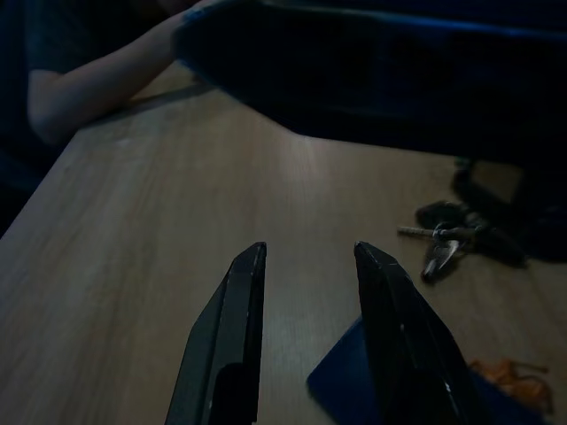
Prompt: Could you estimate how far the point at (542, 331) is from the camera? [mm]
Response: 224 mm.

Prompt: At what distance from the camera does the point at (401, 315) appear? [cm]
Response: 7.5 cm.

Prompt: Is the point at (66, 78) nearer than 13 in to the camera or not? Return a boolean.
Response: False

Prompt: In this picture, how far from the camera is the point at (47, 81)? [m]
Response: 0.529 m.

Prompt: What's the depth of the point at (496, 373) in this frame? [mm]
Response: 210 mm.

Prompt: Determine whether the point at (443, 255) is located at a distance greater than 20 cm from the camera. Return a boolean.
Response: True

